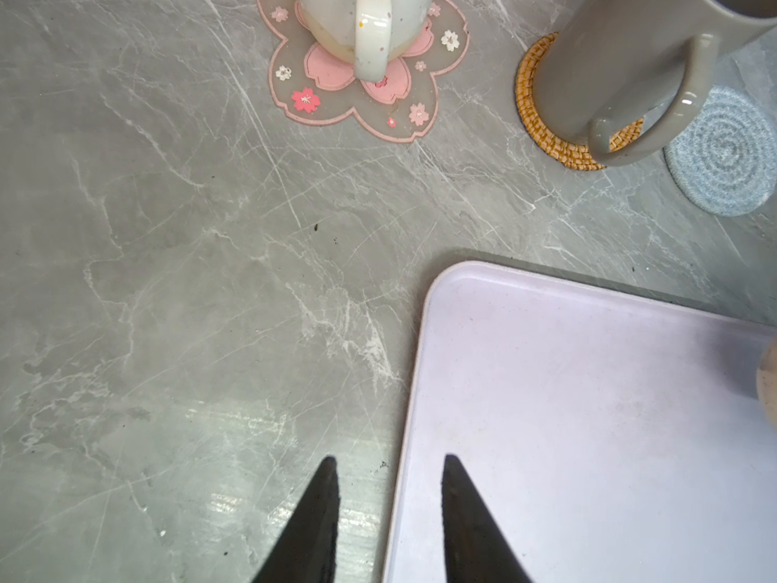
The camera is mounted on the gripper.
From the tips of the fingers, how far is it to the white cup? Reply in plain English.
The gap between the jaw tips and the white cup is about 7.1 inches.
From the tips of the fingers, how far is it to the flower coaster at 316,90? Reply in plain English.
The gap between the jaw tips and the flower coaster at 316,90 is about 9.3 inches.
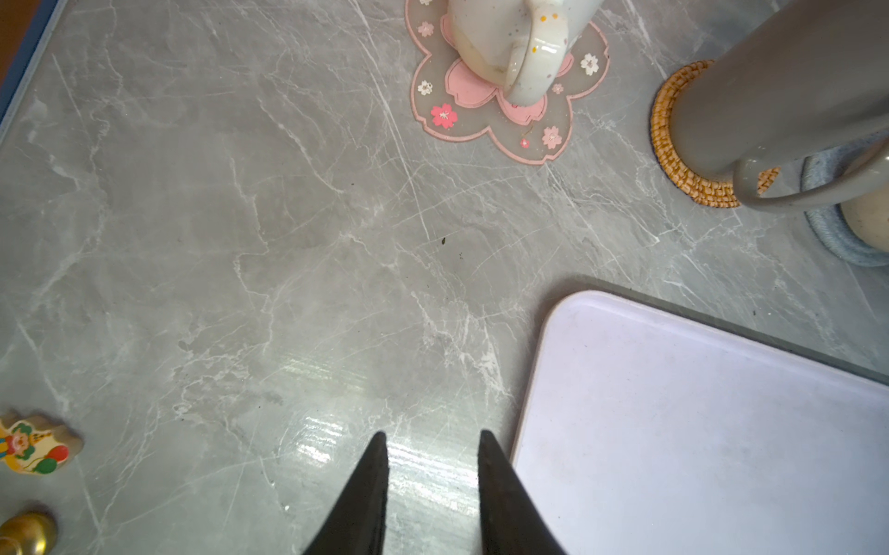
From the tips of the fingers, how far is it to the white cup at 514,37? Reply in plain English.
The gap between the jaw tips and the white cup at 514,37 is about 7.6 inches.
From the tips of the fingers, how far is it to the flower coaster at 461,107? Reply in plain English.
The gap between the jaw tips and the flower coaster at 461,107 is about 8.2 inches.
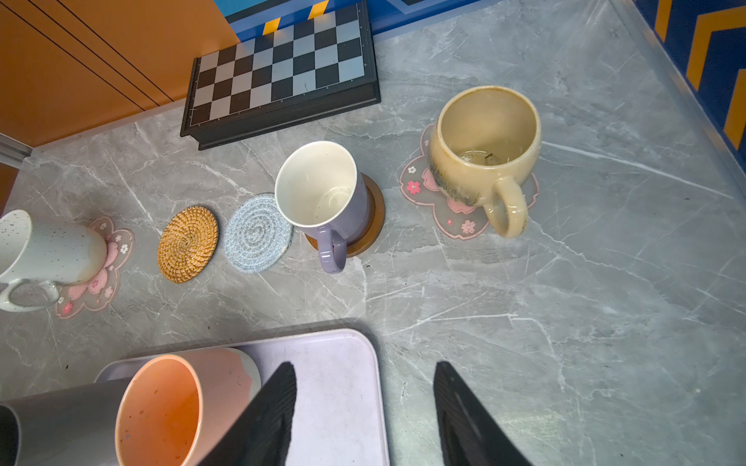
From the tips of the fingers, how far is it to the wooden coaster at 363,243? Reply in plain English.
The gap between the jaw tips and the wooden coaster at 363,243 is about 8.7 inches.
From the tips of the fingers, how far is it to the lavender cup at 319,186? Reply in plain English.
The gap between the jaw tips and the lavender cup at 319,186 is about 9.9 inches.
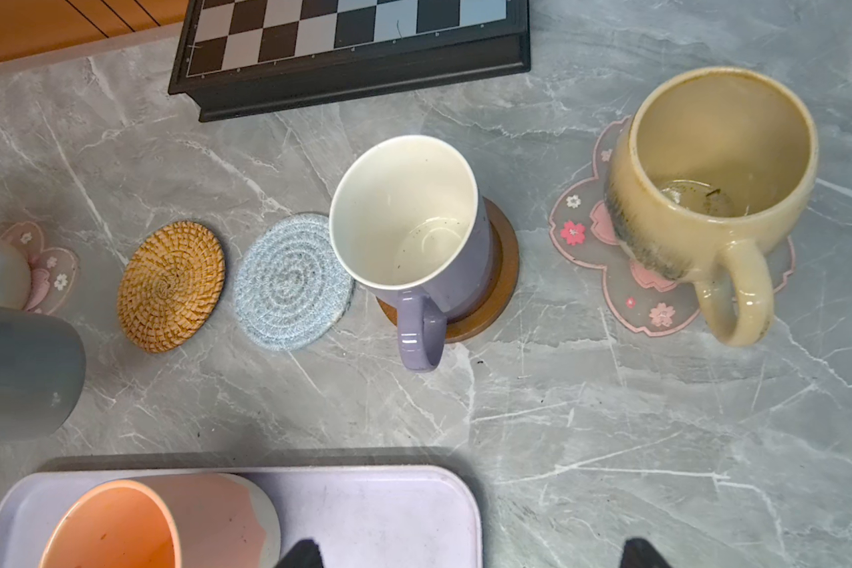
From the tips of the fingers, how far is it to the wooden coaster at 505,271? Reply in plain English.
The gap between the jaw tips and the wooden coaster at 505,271 is about 9.2 inches.
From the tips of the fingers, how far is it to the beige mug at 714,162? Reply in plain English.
The gap between the jaw tips and the beige mug at 714,162 is about 11.1 inches.
